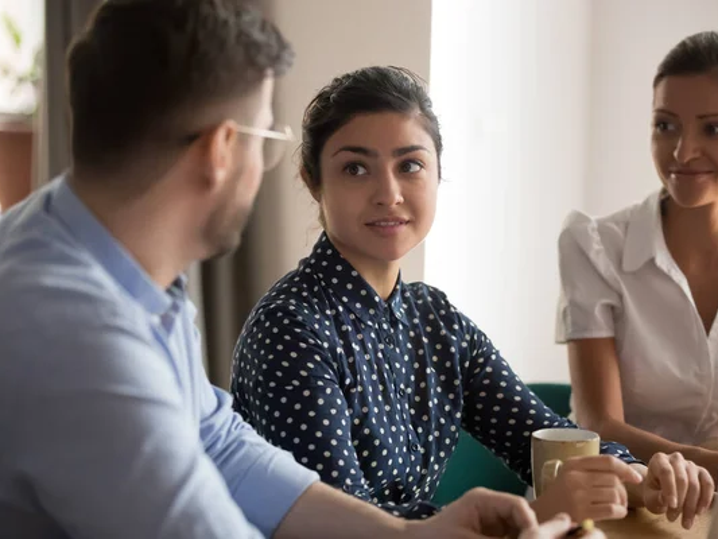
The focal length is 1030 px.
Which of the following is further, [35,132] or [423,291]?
[35,132]

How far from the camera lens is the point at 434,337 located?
68.5 inches

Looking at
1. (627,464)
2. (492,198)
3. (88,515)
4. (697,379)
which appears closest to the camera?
(88,515)

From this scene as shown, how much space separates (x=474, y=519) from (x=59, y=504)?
1.70 feet

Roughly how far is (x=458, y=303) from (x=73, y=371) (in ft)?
7.31

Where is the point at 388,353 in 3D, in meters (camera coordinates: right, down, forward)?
(0.05, 0.14, 1.66)

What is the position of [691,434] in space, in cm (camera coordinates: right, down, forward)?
(69, 34, 212)

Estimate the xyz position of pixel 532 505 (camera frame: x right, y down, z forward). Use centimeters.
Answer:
(23, 31, 134)

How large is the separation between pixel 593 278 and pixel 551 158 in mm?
1446

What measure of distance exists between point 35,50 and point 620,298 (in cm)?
179

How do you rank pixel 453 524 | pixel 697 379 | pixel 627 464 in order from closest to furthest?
pixel 453 524, pixel 627 464, pixel 697 379

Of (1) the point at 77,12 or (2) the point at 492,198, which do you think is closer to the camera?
(1) the point at 77,12

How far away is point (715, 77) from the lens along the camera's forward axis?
80.2 inches

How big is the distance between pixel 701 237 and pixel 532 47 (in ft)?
4.64

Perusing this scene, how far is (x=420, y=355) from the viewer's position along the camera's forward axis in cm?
170

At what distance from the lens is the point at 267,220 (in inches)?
120

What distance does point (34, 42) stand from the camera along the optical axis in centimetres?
299

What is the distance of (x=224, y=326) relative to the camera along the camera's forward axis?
301 centimetres

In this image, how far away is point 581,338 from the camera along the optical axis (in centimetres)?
210

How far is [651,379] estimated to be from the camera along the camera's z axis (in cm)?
210

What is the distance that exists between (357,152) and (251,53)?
0.62m

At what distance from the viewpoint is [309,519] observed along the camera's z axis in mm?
1253
